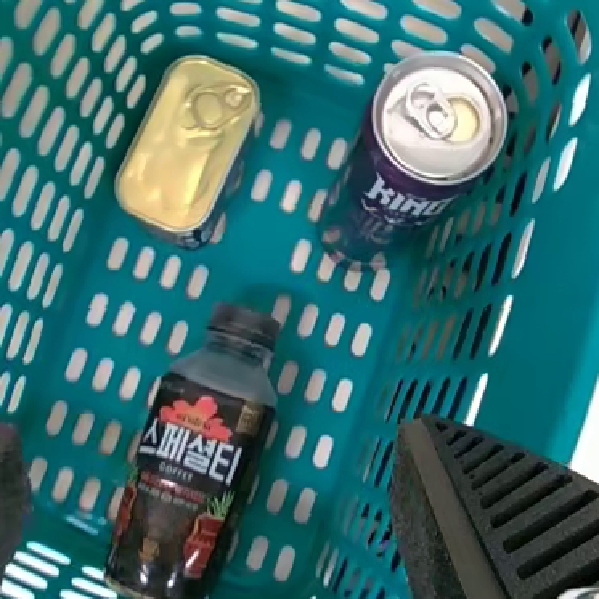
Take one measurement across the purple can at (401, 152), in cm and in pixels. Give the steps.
Actual span ≈ 4.9 cm
Endpoints: (361, 132), (470, 187)
Span in the image = √((470 − 361)² + (187 − 132)²) = 122 px
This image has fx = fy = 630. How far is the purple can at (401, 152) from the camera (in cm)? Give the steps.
Distance = focal length × actual span / span in the image = 630 × 4.9 / 122 = 25.3 cm
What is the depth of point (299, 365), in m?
0.396
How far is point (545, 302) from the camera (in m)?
0.220
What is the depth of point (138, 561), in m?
0.320
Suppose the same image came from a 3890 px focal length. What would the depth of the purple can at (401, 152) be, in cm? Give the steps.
Distance = focal length × actual span / span in the image = 3890 × 4.9 / 122 = 156.2 cm
